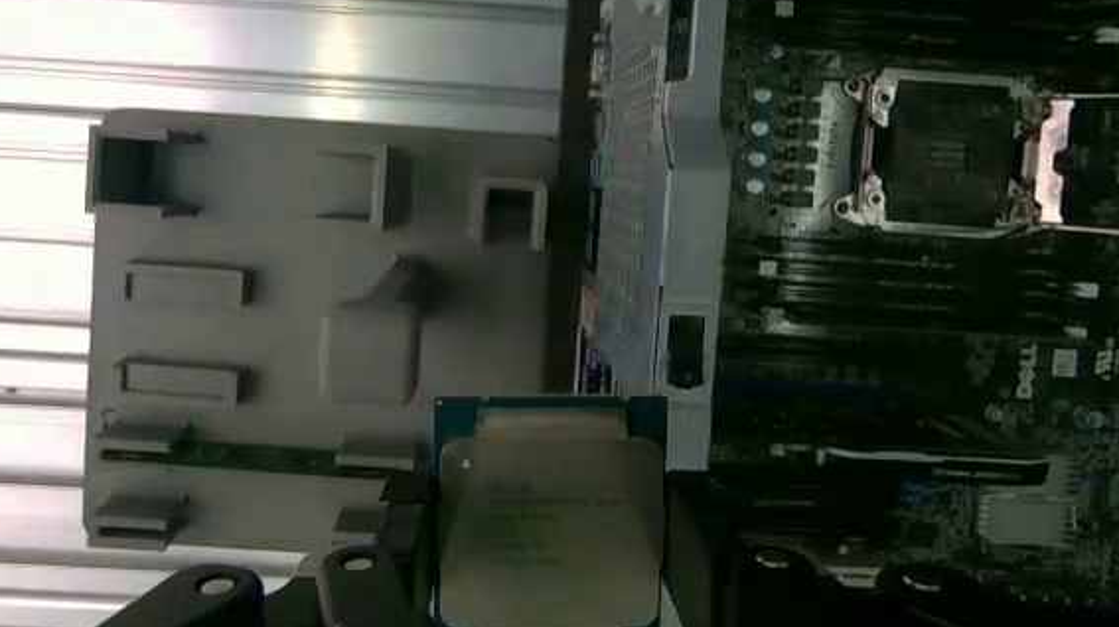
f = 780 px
Operator: Work out whether the tray or the cpu is the more distant one. Return JSON.
Robot: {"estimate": "tray"}
Operator: Tell me how wide the tray is. In mm, please. A rough figure will do. Return JSON.
Robot: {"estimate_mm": 215}
Operator: How far is the cpu seen at [545, 527] from the tray seen at [271, 312] (mm)? A rough figure will do. Return JSON.
Robot: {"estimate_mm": 256}
